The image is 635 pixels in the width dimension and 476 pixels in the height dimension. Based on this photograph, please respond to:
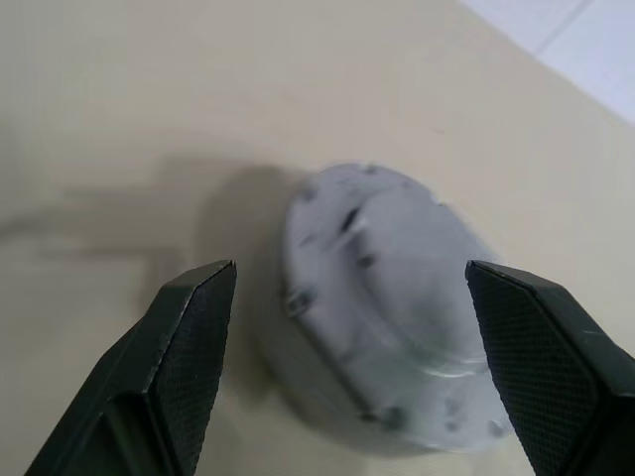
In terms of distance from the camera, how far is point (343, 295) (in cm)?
10.6

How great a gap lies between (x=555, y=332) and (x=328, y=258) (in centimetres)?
5.9

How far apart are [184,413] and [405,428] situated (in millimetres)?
54

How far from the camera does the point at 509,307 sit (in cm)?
8.2

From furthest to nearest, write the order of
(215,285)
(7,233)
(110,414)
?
(7,233) > (215,285) > (110,414)

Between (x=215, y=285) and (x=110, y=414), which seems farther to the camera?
(x=215, y=285)

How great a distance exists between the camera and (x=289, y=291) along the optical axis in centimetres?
10.2

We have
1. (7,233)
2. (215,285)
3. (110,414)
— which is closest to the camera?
(110,414)

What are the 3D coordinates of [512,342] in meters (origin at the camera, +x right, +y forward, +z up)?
(0.040, 0.081, -0.021)

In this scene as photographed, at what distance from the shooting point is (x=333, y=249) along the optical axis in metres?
0.113

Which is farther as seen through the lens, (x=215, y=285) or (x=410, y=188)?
(x=410, y=188)

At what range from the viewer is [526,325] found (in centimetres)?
7.5

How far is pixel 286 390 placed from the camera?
119mm

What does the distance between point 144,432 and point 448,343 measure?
0.074 metres

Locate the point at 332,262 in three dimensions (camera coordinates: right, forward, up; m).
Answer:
(0.004, 0.111, -0.006)

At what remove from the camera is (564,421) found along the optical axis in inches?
2.53

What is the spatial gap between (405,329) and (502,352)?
0.94 inches

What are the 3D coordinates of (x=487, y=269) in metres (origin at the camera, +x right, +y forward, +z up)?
(0.040, 0.093, -0.006)

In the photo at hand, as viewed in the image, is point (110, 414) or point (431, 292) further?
point (431, 292)

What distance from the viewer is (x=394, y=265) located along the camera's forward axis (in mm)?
111

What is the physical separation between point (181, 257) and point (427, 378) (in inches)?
3.52

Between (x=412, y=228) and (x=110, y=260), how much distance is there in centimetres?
9.8

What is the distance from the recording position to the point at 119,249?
5.13 inches
